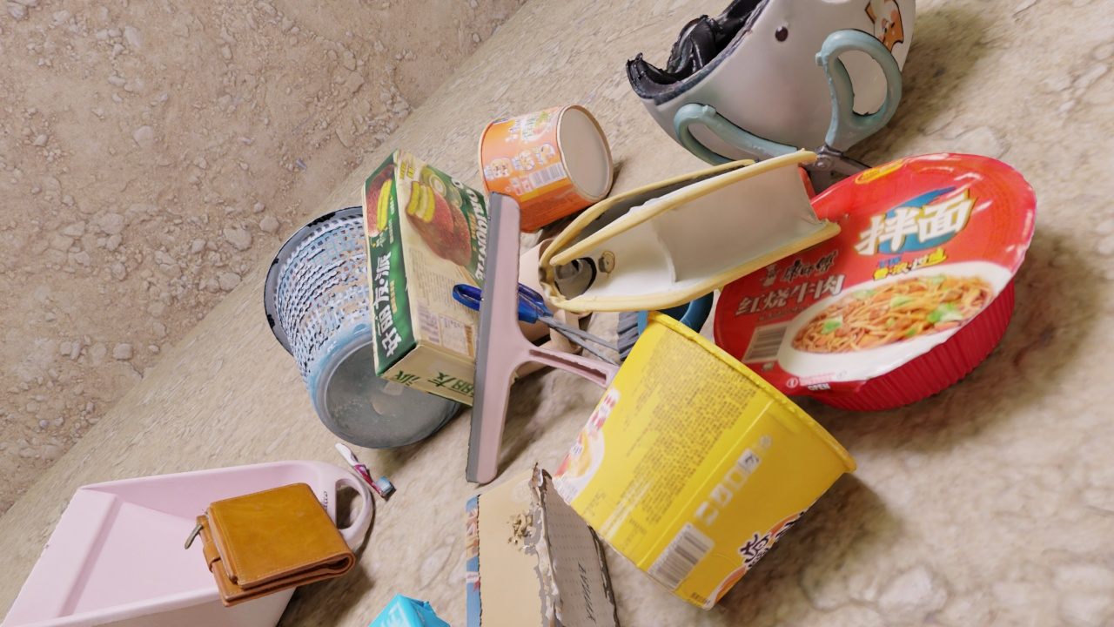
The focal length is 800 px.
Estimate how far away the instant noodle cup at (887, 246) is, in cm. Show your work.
Opposite edges: (716, 302), (1013, 302)
True size across the view: about 17.8 cm
Size in pixels = 1013 - 716 = 297 px
Distance from the camera = focal length * true size / size in pixels = 800 * 17.8 / 297 = 47.9 cm
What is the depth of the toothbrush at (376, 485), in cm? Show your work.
Opposite edges: (335, 444), (392, 494)
True size across the view: about 8.2 cm
Size in pixels = sqrt((392 - 335)^2 + (494 - 444)^2) = 76 px
Distance from the camera = focal length * true size / size in pixels = 800 * 8.2 / 76 = 86.3 cm
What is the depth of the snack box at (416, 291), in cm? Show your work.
Opposite edges: (424, 161), (424, 391)
True size across the view: about 21.5 cm
Size in pixels = 391 - 161 = 230 px
Distance from the camera = focal length * true size / size in pixels = 800 * 21.5 / 230 = 74.8 cm
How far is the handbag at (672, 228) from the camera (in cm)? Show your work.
Opposite edges: (540, 285), (807, 197)
True size across the view: about 17.9 cm
Size in pixels = sqrt((807 - 540)^2 + (285 - 197)^2) = 281 px
Distance from the camera = focal length * true size / size in pixels = 800 * 17.9 / 281 = 51.0 cm
